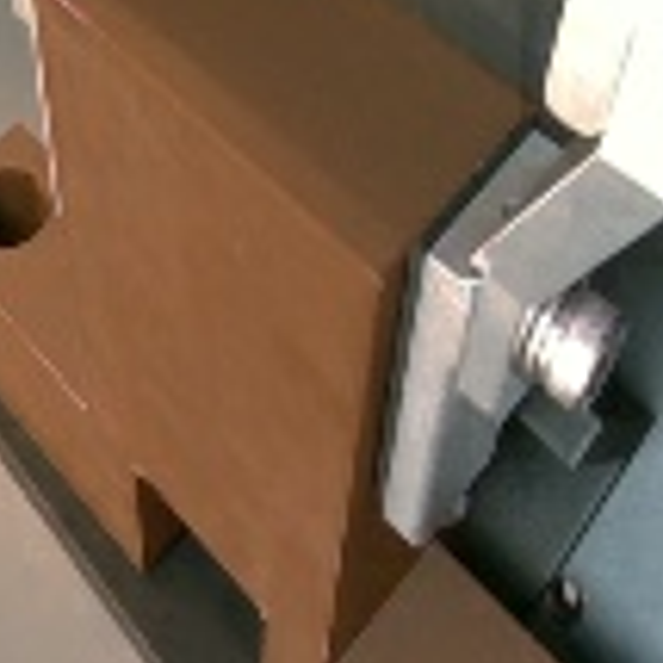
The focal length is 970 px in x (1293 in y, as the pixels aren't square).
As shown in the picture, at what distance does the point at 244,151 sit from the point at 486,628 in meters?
0.085

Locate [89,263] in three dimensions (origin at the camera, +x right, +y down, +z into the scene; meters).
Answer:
(-0.039, -0.008, 0.153)

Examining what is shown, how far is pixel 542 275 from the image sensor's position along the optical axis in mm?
105

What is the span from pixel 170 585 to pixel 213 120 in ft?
0.337

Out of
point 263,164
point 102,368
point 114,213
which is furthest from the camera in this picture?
point 102,368

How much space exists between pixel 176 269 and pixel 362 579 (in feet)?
0.154

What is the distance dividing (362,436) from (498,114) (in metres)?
0.033

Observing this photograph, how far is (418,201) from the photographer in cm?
11.4

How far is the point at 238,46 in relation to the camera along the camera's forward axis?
0.127 metres

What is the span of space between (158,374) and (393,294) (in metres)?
0.054

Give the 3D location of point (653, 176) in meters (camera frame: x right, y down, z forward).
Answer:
(0.030, -0.010, 0.097)

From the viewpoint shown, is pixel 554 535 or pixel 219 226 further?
pixel 554 535

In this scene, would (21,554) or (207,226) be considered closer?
(207,226)

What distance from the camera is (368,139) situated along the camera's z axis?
0.119m

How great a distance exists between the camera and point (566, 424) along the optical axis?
147mm

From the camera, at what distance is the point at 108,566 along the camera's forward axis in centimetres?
19.9

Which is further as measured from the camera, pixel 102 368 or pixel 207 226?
pixel 102 368

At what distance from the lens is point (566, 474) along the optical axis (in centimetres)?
18.9

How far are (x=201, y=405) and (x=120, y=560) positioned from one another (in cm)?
6.5

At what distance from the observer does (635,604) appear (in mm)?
189

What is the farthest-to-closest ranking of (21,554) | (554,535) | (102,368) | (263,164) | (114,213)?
(21,554)
(554,535)
(102,368)
(114,213)
(263,164)

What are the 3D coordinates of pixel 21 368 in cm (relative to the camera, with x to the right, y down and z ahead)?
(-6.4, 0.6, 19.6)

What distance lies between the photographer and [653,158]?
0.318ft
